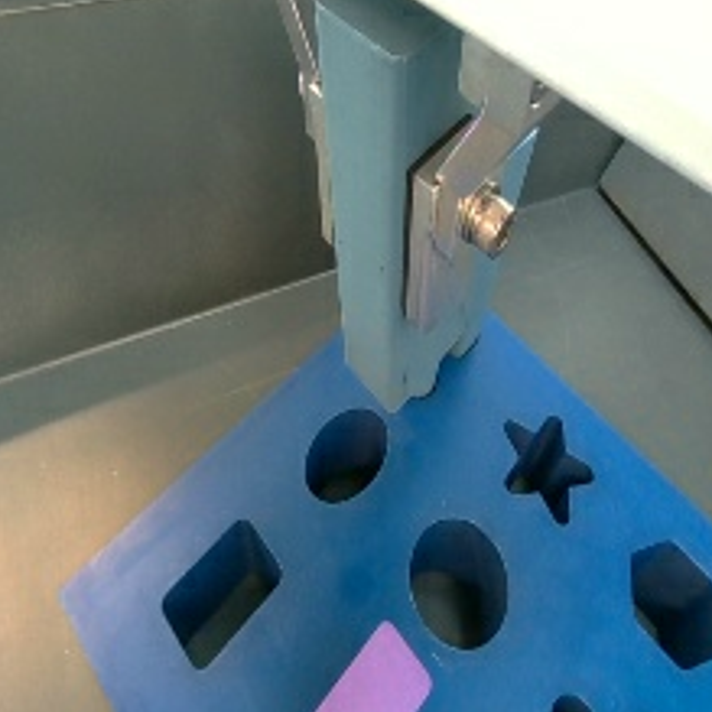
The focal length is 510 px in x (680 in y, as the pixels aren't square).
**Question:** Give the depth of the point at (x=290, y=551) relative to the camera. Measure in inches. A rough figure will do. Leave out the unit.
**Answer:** 9

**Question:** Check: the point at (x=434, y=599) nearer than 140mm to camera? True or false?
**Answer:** False.

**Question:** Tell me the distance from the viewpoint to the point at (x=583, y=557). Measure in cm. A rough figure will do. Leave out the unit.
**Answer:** 23

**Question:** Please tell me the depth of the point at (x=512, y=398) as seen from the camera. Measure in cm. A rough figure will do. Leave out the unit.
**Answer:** 26

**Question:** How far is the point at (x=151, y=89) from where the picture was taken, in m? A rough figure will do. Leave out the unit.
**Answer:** 0.27

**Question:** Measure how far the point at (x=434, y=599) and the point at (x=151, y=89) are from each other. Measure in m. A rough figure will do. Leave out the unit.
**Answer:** 0.25

